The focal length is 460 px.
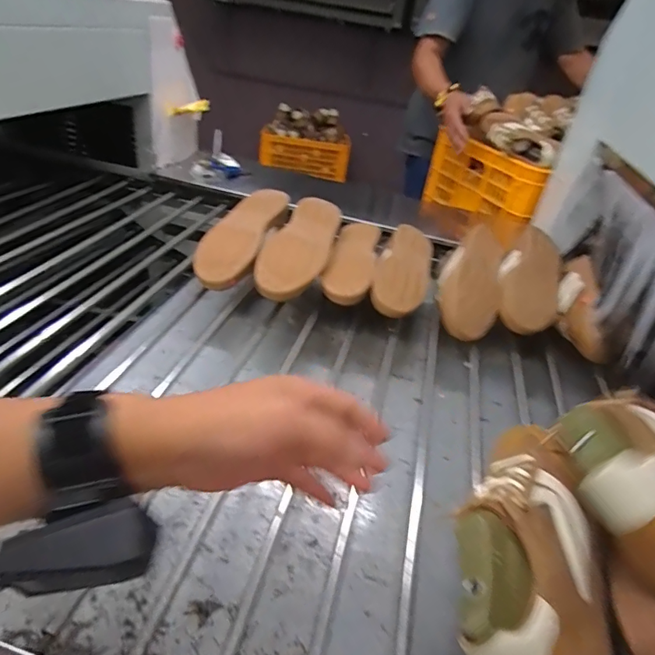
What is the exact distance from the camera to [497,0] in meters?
1.29

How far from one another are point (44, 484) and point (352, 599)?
1.061 feet

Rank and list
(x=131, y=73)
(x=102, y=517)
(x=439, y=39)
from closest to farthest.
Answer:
1. (x=102, y=517)
2. (x=131, y=73)
3. (x=439, y=39)

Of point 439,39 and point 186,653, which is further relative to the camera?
point 439,39

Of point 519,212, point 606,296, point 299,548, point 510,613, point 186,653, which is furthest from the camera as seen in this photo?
point 519,212

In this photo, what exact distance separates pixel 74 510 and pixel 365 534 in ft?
1.13

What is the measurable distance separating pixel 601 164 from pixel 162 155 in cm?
98.8

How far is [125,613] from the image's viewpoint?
1.338 feet

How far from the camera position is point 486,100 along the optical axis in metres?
1.22

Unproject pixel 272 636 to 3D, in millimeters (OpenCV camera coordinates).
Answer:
(-48, 272, 407)

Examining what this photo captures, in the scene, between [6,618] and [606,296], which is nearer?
[6,618]

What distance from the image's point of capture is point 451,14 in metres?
1.34

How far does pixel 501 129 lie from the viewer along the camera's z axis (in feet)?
3.70

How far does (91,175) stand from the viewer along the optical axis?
1096 mm

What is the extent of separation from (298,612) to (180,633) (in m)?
0.10

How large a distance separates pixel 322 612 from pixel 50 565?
0.24 m

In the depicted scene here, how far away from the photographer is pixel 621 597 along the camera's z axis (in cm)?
37.7

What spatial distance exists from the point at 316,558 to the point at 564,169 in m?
0.97

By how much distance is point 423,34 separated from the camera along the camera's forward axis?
1332mm

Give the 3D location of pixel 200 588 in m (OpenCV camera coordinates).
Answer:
(-0.118, 0.244, 0.432)

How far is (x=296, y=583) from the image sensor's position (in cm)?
45.0

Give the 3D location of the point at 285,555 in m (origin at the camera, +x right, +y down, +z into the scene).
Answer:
(-0.043, 0.231, 0.469)

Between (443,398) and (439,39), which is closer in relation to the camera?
(443,398)
